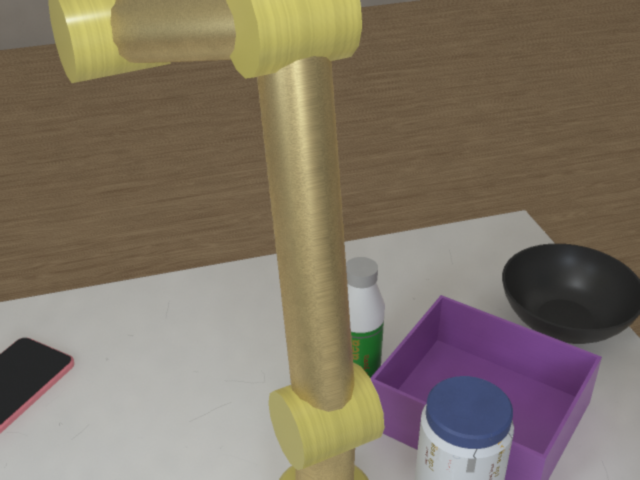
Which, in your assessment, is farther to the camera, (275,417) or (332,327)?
(275,417)

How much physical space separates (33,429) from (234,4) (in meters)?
0.489

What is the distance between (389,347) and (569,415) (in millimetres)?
217

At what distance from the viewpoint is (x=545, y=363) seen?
2.828 ft

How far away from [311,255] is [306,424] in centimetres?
13.3

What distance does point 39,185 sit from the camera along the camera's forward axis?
278.0cm

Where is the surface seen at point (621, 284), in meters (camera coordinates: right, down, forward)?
(0.329, 0.049, 0.960)

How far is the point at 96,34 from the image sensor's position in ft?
1.885

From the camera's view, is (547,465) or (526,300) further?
(526,300)

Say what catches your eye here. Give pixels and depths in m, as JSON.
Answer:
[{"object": "bin", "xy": [497, 359], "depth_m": 0.894}, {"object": "bowl", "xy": [571, 292], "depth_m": 0.988}]

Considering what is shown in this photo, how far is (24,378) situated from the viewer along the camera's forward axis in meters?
0.869

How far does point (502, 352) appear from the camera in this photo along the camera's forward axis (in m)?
0.886

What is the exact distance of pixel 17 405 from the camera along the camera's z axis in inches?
33.04

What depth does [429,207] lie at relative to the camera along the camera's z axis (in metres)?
2.696

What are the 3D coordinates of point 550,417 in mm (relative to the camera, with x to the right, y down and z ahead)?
(220, 169, 839)

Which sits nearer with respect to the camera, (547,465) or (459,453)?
(459,453)

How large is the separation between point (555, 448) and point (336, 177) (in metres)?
0.340

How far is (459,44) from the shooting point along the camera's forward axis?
3713mm
